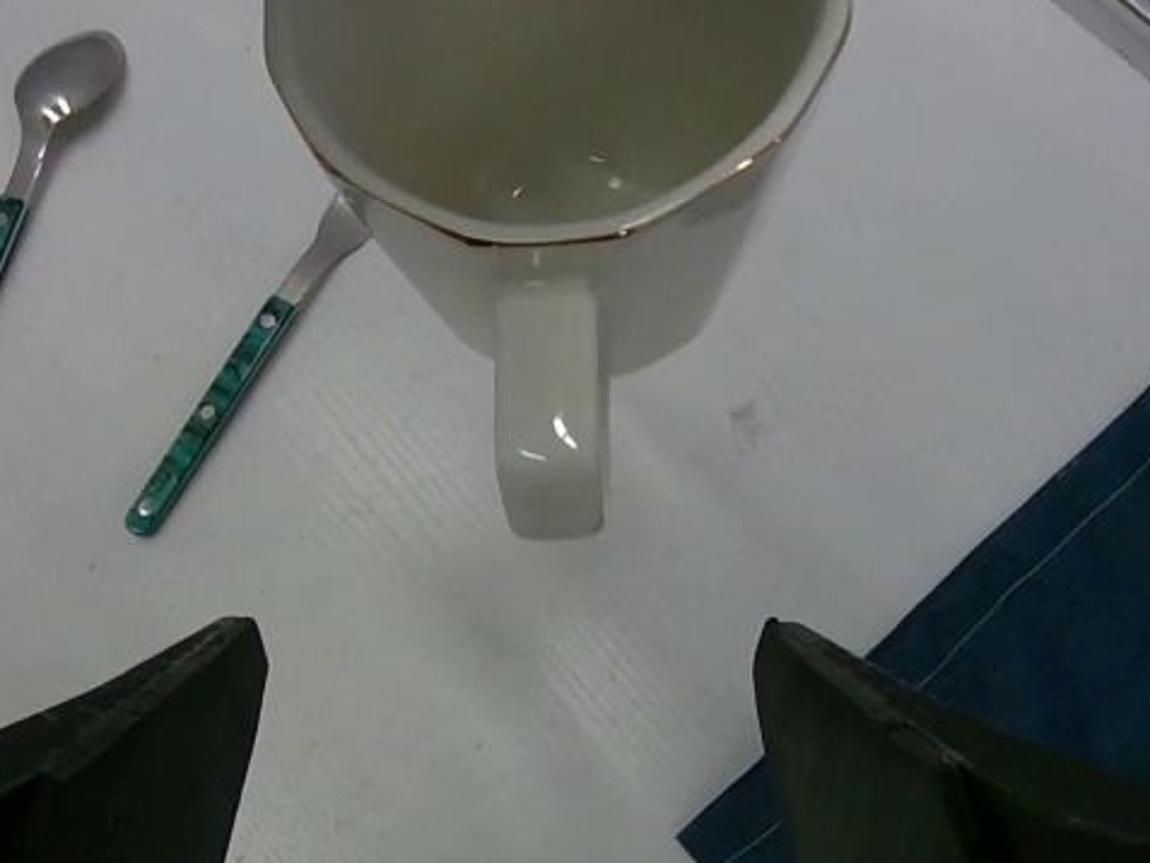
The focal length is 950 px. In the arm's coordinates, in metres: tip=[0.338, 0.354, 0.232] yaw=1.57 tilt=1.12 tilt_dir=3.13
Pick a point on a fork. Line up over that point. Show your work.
Fork: at (235, 389)
Going straight down, the gripper lands at: (507, 714)
Offset right in the image ~ -0.112 m
Offset up in the image ~ 0.131 m
Image right, in the arm's axes = (cos(yaw), sin(yaw)) = (cos(1.57), sin(1.57)) = (0.001, 1.000)
Image up, in the arm's axes = (-sin(yaw), cos(yaw)) = (-1.000, 0.001)
Move = offset right * image right + offset up * image up = -0.112 * (0.001, 1.000) + 0.131 * (-1.000, 0.001) = (-0.131, -0.112) m
Goal = tip + move = (0.338, 0.354) + (-0.131, -0.112) = (0.207, 0.242) m
Distance to move = sqrt((-0.131)**2 + (-0.112)**2) = 0.172 m
Lined up before the move (within 0.02 m)? 0.172 >= 0.02, so no
